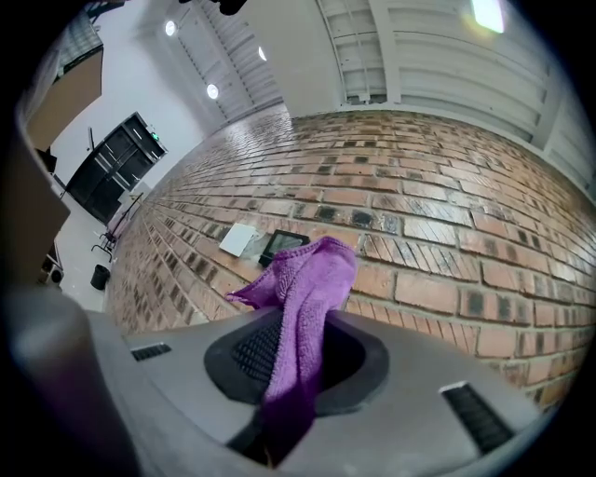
z offset point (190, 159) from point (176, 267): 1578 mm
point (266, 293) or point (295, 320) in front: Point (295, 320)
point (295, 320) distance from point (281, 360): 27 mm
proximity winner point (412, 197) vs point (281, 360): Point (281, 360)
point (210, 254) depth estimate: 378 mm
